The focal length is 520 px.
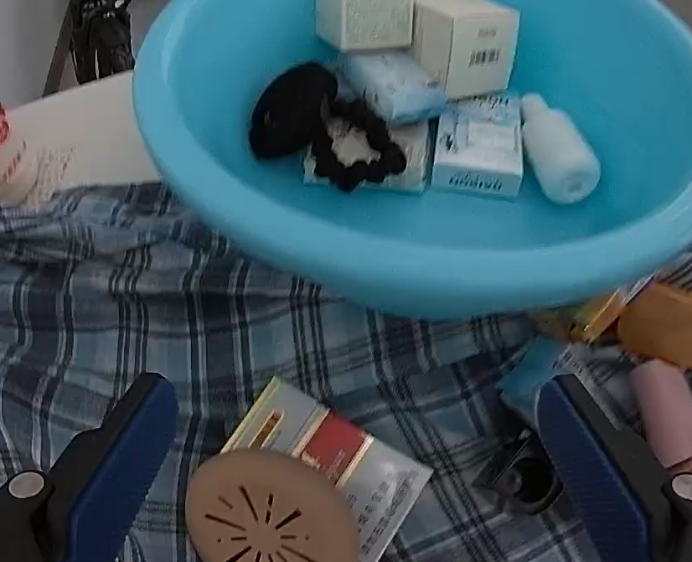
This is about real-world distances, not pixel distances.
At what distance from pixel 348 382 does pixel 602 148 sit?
0.700 ft

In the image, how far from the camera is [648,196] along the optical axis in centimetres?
23.0

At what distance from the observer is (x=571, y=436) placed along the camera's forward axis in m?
0.095

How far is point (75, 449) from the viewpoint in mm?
83

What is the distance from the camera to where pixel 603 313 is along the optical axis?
22.3 cm

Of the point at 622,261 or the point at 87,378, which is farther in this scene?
the point at 87,378

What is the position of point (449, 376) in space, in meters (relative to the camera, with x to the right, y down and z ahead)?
(0.056, 0.052, 0.272)

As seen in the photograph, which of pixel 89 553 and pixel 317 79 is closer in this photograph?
pixel 89 553

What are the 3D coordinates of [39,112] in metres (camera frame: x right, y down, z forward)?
(-0.265, -0.139, 0.369)

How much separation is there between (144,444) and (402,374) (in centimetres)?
18.9

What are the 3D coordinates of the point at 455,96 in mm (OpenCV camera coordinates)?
(71, -119, 313)

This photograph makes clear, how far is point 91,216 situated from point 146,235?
0.044 metres

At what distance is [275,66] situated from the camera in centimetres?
30.7

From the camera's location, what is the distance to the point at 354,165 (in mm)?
289

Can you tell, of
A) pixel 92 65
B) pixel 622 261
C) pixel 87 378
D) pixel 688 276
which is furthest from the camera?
pixel 92 65

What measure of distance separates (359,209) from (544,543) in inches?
8.50

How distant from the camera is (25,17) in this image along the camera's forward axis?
119.9 centimetres

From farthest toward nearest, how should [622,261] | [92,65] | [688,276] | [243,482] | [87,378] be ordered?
1. [92,65]
2. [688,276]
3. [87,378]
4. [243,482]
5. [622,261]

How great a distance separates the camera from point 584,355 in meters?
0.263

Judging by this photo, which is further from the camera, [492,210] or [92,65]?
[92,65]

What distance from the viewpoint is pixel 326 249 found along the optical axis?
0.156 metres

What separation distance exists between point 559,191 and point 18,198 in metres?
0.367

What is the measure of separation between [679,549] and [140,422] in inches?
3.87
